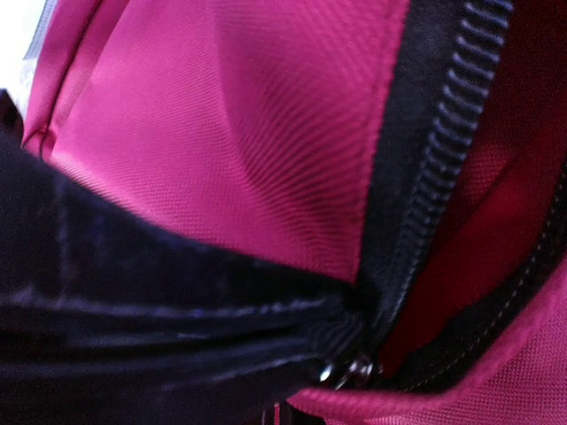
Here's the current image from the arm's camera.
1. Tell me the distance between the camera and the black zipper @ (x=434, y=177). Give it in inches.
2.0 in or so.
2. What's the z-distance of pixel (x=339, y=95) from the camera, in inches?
2.0 in from the camera.
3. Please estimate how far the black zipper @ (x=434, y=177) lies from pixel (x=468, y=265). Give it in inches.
I get 0.9 in.
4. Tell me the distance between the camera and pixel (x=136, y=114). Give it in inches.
It's about 4.1 in away.
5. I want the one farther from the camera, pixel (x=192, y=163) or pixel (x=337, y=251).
Pixel (x=192, y=163) sits farther back.
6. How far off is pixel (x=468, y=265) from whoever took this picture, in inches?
It's roughly 2.2 in from the lens.
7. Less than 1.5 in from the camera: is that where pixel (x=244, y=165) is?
No
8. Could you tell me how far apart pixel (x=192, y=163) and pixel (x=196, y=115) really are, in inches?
Looks like 0.6 in.
